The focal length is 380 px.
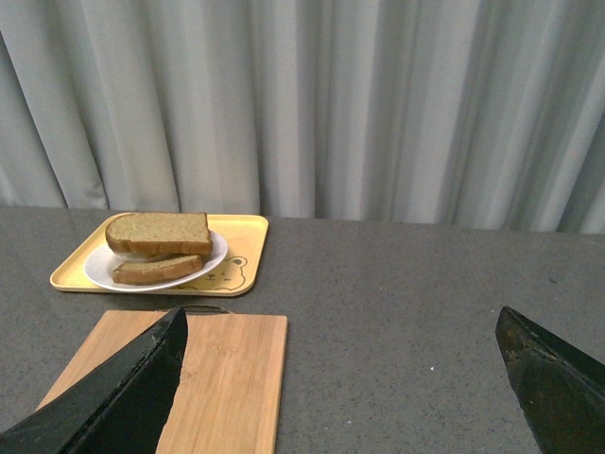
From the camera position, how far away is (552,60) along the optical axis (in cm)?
57.6

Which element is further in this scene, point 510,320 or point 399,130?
point 399,130

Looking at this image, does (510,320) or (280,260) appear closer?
(510,320)

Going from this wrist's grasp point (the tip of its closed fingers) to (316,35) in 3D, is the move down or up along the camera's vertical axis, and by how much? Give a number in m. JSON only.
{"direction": "up", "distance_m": 0.338}

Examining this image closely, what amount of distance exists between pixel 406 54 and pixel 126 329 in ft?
1.94

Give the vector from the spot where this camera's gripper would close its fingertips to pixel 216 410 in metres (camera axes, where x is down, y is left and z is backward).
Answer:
(0.151, 0.092, -0.264)

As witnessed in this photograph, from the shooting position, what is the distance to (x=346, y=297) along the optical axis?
0.54 meters

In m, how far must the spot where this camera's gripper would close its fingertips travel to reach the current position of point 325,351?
0.37

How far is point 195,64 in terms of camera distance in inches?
23.68

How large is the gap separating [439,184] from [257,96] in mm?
364

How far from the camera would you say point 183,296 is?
0.54 m

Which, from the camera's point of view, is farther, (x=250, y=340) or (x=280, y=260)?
(x=280, y=260)

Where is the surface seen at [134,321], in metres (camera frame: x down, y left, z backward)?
(0.115, 0.216, -0.481)

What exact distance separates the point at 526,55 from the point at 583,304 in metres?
0.38

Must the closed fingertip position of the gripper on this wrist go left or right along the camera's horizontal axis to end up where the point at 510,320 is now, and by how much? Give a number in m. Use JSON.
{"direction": "right", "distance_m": 0.045}

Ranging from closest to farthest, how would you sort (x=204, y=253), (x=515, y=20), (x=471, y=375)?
(x=471, y=375), (x=204, y=253), (x=515, y=20)

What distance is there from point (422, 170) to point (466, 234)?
0.14 meters

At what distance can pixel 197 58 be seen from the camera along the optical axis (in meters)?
0.59

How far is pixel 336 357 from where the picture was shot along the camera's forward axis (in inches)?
17.43

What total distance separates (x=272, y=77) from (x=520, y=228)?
1.823ft

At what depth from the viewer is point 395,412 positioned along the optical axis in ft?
1.25

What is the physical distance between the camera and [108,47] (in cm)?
57.4

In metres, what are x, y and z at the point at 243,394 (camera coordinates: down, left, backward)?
(0.165, 0.060, -0.378)

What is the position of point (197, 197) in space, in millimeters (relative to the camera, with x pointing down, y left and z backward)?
(-68, 207, -738)

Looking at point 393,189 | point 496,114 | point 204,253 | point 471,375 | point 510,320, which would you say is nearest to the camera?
point 510,320

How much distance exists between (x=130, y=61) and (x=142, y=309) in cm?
39.0

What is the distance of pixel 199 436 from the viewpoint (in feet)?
1.12
